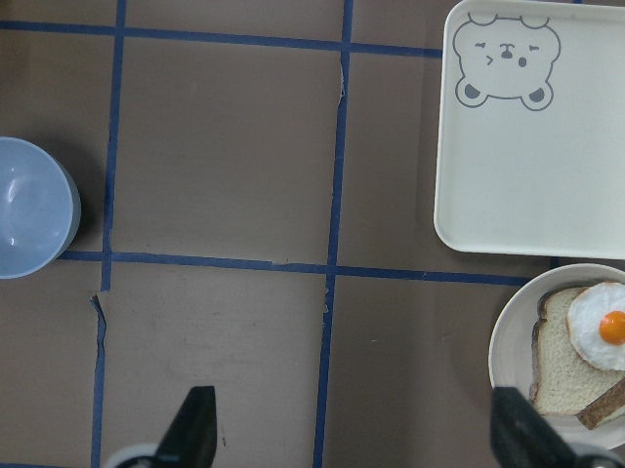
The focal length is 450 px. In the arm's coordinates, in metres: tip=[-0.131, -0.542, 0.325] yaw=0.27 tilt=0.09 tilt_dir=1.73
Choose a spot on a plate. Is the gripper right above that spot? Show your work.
Plate: pixel (511, 338)
Where the gripper would land: (324, 283)
Gap right in the picture ≈ 0.200 m
Gap up in the picture ≈ -0.062 m
Picture right, in the arm's axes = (cos(yaw), sin(yaw)) = (cos(0.27), sin(0.27)) = (0.964, 0.267)
Picture up, in the arm's axes = (-sin(yaw), cos(yaw)) = (-0.267, 0.964)
Move = gap right × picture right + gap up × picture up = 0.200 × (0.964, 0.267) + (-0.062) × (-0.267, 0.964) = (0.209, -0.006) m
Target = tip + move = (-0.131, -0.542) + (0.209, -0.006) = (0.078, -0.548) m
Distance to move = √(0.209² + (-0.006)²) = 0.209 m
Lined up (within 0.02 m)? 0.209 ≥ 0.02, so no
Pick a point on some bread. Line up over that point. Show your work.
Bread: pixel (567, 384)
Where the gripper would land: (324, 283)
Gap right in the picture ≈ 0.254 m
Gap up in the picture ≈ -0.108 m
Picture right, in the arm's axes = (cos(yaw), sin(yaw)) = (cos(0.27), sin(0.27)) = (0.964, 0.267)
Picture up, in the arm's axes = (-sin(yaw), cos(yaw)) = (-0.267, 0.964)
Move = gap right × picture right + gap up × picture up = 0.254 × (0.964, 0.267) + (-0.108) × (-0.267, 0.964) = (0.274, -0.036) m
Target = tip + move = (-0.131, -0.542) + (0.274, -0.036) = (0.143, -0.578) m
Distance to move = √(0.274² + (-0.036)²) = 0.276 m
Already lined up (within 0.02 m)? 0.276 ≥ 0.02, so no
